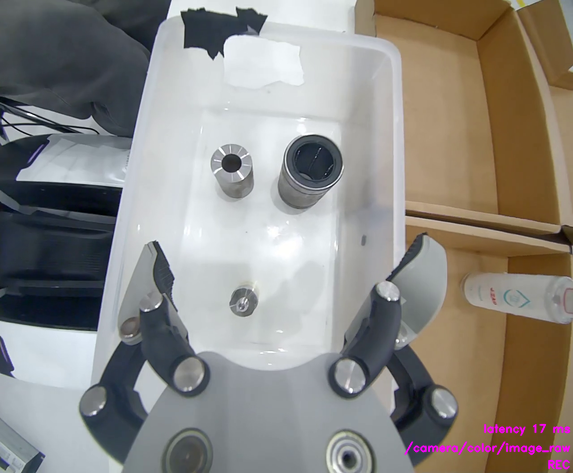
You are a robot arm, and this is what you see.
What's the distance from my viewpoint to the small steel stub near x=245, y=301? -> 180 mm
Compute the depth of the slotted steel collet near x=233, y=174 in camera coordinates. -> 192 mm
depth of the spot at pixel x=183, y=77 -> 203 mm
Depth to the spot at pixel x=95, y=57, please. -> 316 mm
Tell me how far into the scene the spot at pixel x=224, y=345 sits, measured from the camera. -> 221 mm
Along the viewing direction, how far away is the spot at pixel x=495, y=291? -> 197 mm
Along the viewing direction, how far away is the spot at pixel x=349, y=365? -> 57 mm
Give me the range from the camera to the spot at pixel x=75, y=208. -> 543 mm
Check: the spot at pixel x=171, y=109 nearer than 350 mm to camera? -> Yes
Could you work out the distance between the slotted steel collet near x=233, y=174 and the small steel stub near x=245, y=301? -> 112 mm
